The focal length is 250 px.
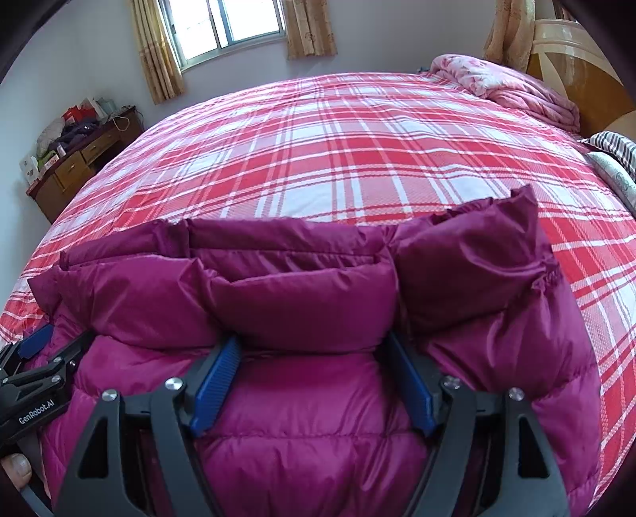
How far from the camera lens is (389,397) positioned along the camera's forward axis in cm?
8.6

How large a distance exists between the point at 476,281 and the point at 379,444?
0.248ft

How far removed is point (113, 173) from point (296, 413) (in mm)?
726

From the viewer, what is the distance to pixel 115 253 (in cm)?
10.9

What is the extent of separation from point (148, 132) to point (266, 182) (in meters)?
0.99

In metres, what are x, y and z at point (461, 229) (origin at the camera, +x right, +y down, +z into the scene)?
(0.066, -0.018, 0.090)

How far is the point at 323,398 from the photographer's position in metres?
0.09

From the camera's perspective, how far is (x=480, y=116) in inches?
12.62

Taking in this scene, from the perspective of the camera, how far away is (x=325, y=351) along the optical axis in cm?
10.1

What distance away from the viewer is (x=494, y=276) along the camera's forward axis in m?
0.08

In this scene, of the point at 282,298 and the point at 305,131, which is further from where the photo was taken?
the point at 305,131

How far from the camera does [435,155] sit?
0.719ft

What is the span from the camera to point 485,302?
3.40 inches

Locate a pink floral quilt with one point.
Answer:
[508,87]

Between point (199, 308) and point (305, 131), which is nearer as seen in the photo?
point (199, 308)

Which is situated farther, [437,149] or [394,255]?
[437,149]

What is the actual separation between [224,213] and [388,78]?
0.84m

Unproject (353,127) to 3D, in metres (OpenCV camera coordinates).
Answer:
(0.058, -0.196, 0.285)
